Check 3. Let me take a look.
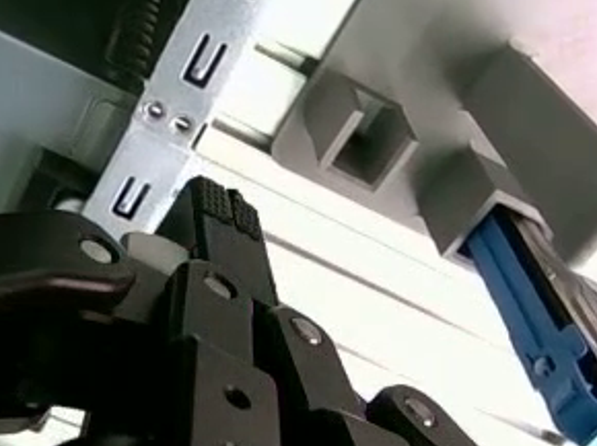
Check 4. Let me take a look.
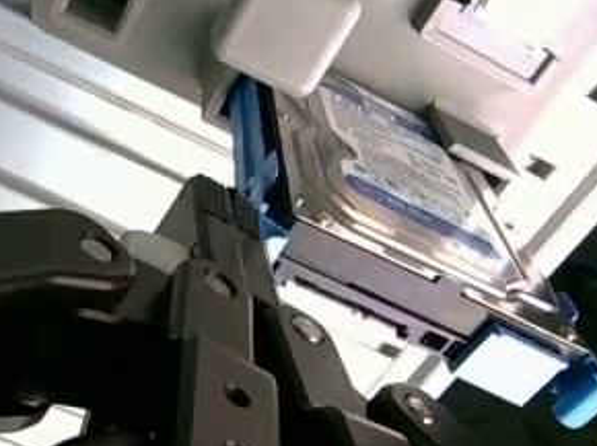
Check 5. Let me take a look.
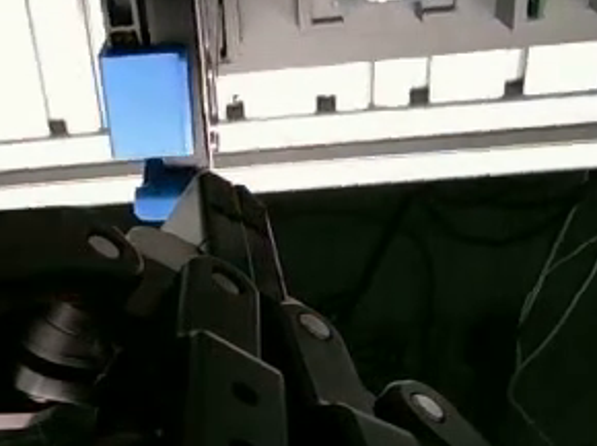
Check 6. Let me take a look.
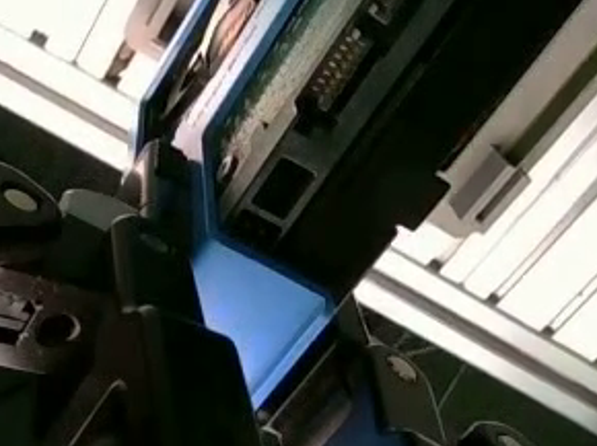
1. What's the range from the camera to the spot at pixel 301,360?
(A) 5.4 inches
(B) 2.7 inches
A
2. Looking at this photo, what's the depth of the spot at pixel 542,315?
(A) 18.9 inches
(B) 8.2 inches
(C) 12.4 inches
A
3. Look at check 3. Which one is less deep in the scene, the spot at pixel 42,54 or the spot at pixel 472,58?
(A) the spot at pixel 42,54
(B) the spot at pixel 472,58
A
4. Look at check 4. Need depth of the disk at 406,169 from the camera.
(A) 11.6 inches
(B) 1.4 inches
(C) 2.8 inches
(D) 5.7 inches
A
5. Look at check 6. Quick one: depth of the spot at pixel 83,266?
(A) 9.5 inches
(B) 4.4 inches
B
